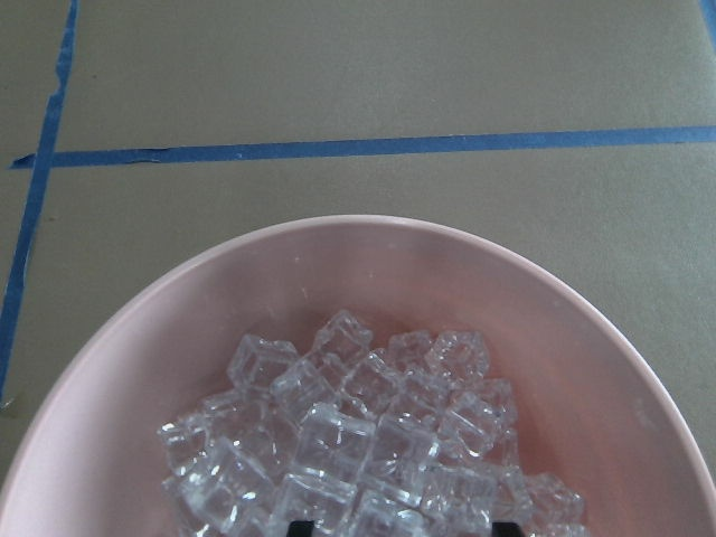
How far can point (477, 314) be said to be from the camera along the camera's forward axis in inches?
7.83

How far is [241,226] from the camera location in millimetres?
282

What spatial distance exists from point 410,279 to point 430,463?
0.071m

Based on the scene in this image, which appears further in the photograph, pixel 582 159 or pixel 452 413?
pixel 582 159

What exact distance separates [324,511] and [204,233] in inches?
6.29

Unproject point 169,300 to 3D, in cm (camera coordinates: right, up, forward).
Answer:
(-6.4, -1.2, 17.6)

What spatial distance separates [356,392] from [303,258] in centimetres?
5.9

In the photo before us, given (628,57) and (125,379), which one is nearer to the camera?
(125,379)

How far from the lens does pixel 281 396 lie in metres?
0.205

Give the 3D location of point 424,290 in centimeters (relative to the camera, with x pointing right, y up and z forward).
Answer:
(2.6, -0.9, 20.2)

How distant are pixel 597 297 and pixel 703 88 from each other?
152 millimetres

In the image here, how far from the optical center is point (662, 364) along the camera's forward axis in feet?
0.829

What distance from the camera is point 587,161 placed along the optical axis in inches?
11.45

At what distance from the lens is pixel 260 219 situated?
0.283 m

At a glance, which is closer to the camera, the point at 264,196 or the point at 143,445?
the point at 143,445

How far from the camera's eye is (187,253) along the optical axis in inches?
10.91

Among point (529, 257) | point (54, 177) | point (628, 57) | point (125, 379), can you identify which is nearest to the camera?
point (125, 379)

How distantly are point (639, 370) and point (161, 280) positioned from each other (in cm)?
15.1

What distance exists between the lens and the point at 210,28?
0.329m

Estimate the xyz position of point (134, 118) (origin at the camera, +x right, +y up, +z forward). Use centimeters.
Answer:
(-13.3, 8.8, 30.7)

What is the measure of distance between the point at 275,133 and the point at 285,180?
0.032m

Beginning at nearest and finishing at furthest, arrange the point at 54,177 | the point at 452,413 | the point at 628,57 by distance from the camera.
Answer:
1. the point at 452,413
2. the point at 54,177
3. the point at 628,57

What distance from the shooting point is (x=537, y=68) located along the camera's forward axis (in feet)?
1.027
